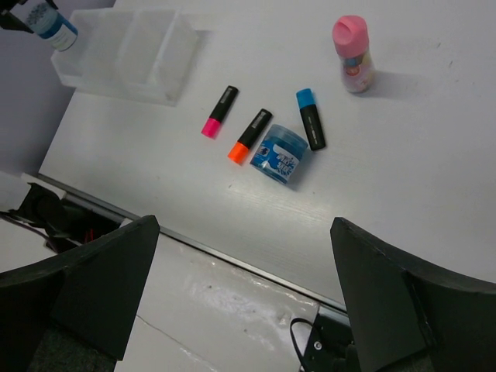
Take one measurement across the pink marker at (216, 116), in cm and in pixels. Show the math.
True size ≈ 10.2 cm
Edge pixels: (207, 135), (233, 87)
Size in the image = √((233 − 207)² + (135 − 87)²) = 55 px
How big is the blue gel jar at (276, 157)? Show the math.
True size ≈ 7.2 cm
Edge pixels: (267, 175), (292, 131)
Size in the image = √((292 − 267)² + (175 − 131)²) = 51 px
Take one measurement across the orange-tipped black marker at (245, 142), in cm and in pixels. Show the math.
True size ≈ 10.2 cm
Edge pixels: (234, 160), (267, 111)
Size in the image = √((267 − 234)² + (160 − 111)²) = 59 px
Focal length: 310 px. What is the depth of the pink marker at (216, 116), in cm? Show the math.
Depth = focal length × true size ÷ size in the image = 310 × 10.2 ÷ 55 = 57.5 cm
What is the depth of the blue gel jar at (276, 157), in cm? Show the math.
Depth = focal length × true size ÷ size in the image = 310 × 7.2 ÷ 51 = 43.8 cm
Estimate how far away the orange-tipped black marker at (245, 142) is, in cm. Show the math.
Depth = focal length × true size ÷ size in the image = 310 × 10.2 ÷ 59 = 53.6 cm
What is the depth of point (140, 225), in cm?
13.0
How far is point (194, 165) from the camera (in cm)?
56.7
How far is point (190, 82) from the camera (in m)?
0.627
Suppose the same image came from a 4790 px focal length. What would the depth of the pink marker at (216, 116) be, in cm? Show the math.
Depth = focal length × true size ÷ size in the image = 4790 × 10.2 ÷ 55 = 888.3 cm
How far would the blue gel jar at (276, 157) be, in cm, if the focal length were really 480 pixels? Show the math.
Depth = focal length × true size ÷ size in the image = 480 × 7.2 ÷ 51 = 67.8 cm
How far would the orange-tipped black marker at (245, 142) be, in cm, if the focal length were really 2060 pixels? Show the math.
Depth = focal length × true size ÷ size in the image = 2060 × 10.2 ÷ 59 = 356.1 cm
